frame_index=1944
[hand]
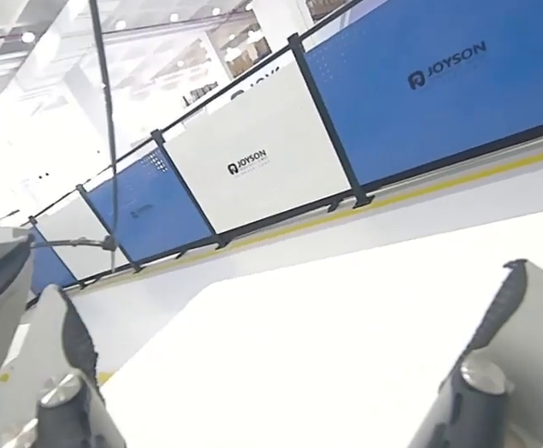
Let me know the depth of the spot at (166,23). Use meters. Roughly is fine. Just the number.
8.2

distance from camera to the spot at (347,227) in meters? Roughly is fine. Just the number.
2.4

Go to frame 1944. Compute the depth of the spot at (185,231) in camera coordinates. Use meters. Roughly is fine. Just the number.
3.4

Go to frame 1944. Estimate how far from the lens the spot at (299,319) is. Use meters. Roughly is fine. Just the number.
0.5

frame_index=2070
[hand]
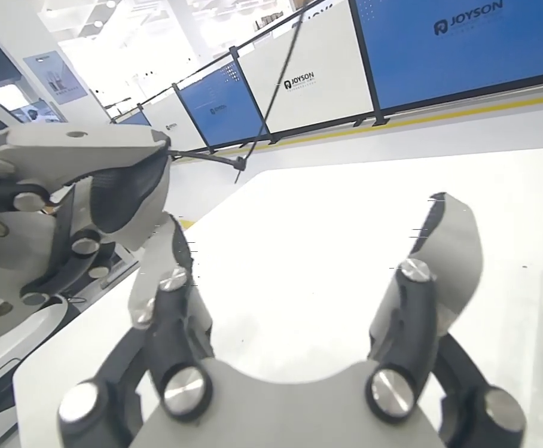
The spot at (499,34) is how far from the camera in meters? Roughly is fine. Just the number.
1.5

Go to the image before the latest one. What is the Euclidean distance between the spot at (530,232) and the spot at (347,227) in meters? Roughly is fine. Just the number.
2.0

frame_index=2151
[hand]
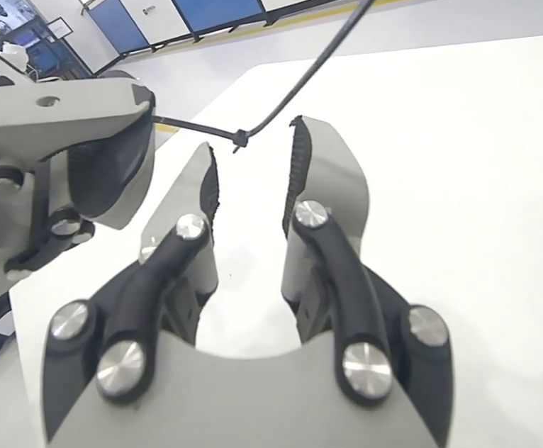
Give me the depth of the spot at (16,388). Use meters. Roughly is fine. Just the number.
1.5

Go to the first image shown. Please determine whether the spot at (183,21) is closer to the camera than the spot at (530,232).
no

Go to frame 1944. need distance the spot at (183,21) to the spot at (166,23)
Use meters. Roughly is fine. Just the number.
0.4

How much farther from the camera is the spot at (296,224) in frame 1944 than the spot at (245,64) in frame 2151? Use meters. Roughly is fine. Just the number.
0.5

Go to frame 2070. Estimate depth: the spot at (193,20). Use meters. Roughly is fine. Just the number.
6.3

